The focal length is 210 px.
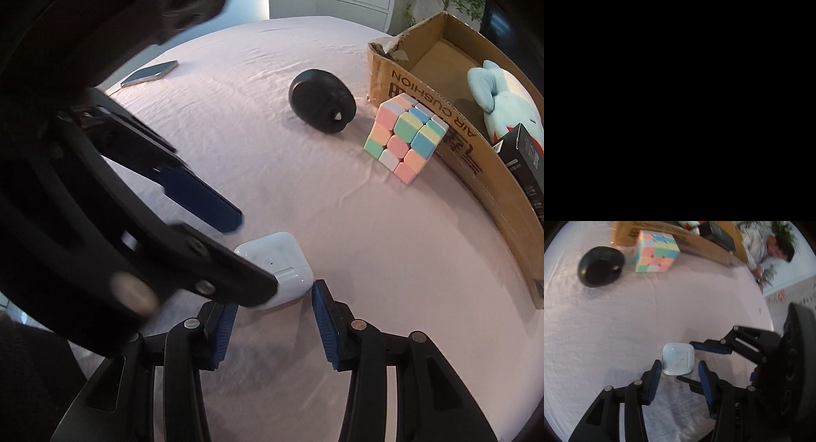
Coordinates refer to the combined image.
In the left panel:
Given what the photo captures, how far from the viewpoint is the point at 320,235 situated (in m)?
0.147

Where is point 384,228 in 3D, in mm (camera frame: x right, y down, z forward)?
(87, -1, 147)

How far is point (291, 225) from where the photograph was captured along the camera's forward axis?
0.151 metres

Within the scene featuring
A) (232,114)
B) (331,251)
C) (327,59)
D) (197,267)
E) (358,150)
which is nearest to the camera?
(197,267)

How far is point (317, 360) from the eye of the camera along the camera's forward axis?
4.49 inches

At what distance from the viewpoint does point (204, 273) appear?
7.0 centimetres

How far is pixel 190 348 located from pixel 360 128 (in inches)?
9.22

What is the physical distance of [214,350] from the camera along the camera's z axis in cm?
6.6

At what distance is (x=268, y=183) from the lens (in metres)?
0.166

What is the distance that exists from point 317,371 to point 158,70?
0.516 m

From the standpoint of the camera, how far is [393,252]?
13.9 centimetres

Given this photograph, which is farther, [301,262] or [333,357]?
[301,262]

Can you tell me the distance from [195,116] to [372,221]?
0.722ft

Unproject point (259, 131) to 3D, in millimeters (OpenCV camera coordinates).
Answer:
(-13, -98, 192)

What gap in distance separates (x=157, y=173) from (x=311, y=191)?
113 mm

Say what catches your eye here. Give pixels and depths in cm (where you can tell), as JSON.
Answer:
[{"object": "pastel puzzle cube", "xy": [404, 136], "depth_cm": 12.9}, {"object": "cardboard box", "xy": [442, 112]}, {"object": "black round pouch", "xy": [321, 102], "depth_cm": 15.5}, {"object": "black carton", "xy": [531, 163]}, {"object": "white earbud case", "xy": [279, 266], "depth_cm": 12.0}, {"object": "phone", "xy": [150, 73], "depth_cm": 28.5}]

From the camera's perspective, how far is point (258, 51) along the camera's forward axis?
0.965ft

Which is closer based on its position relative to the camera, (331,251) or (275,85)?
(331,251)
